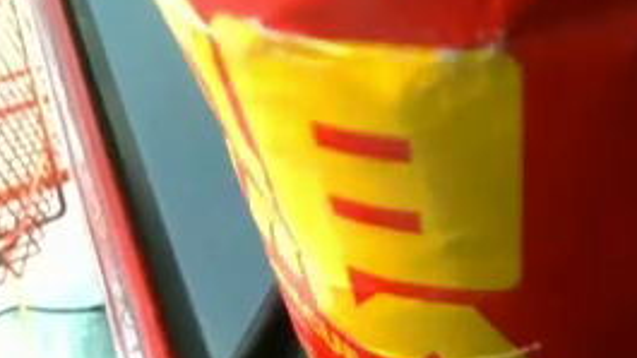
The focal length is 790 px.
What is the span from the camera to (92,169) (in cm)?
27.0

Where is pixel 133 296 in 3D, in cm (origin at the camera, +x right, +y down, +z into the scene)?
(-4.8, 3.2, 23.0)

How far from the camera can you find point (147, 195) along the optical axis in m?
0.261

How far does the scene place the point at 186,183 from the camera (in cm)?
26.0

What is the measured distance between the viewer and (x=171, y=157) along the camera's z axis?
27.1cm

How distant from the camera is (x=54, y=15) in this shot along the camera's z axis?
1.119 ft

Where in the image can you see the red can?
(563,152)

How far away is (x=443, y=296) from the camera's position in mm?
56

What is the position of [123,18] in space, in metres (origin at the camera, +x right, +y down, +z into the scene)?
(-0.072, -0.062, 0.334)

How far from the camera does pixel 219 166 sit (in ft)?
0.859

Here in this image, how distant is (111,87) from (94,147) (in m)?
0.035

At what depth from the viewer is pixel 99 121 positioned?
288 millimetres
